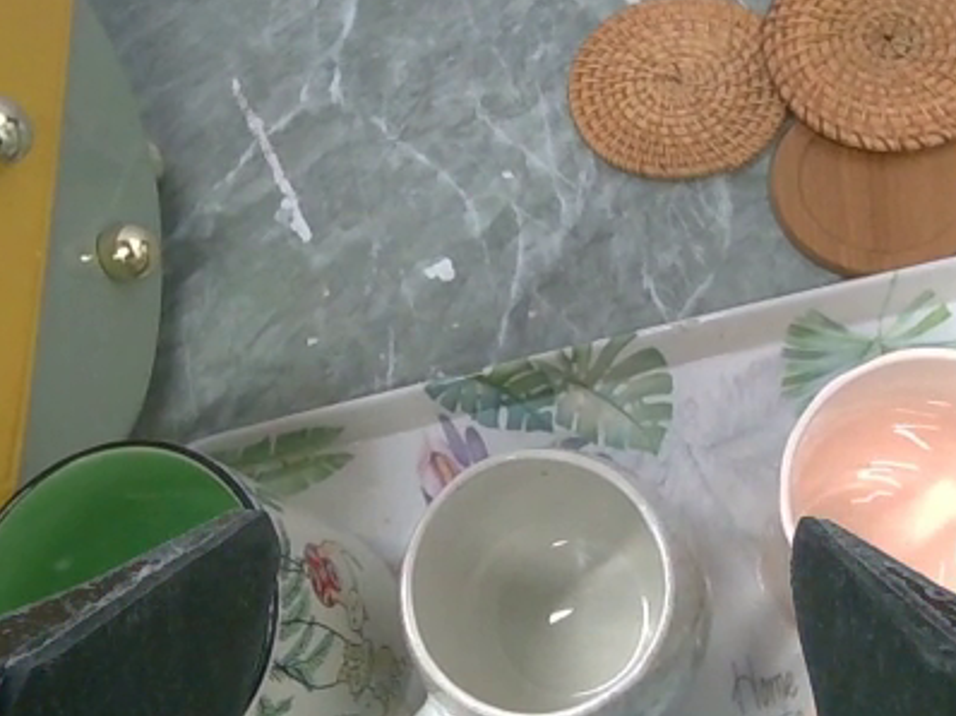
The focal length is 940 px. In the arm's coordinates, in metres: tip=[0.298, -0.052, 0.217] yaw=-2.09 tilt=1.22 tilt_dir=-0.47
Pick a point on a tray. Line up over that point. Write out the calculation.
Tray: pixel (690, 404)
Where the gripper would land: (634, 640)
Gap right in the image: about 0.016 m
Gap up in the image: about 0.100 m
Image right, in the arm's axes = (cos(yaw), sin(yaw)) = (cos(-2.09), sin(-2.09)) = (-0.496, -0.868)
Image up, in the arm's axes = (-sin(yaw), cos(yaw)) = (0.868, -0.496)
Move = gap right * image right + gap up * image up = 0.016 * (-0.496, -0.868) + 0.100 * (0.868, -0.496) = (0.079, -0.063) m
Target = tip + move = (0.298, -0.052) + (0.079, -0.063) = (0.377, -0.115) m
Distance to move = sqrt(0.079^2 + (-0.063)^2) = 0.101 m
Lined up already (within 0.02 m)? 0.101 >= 0.02, so no
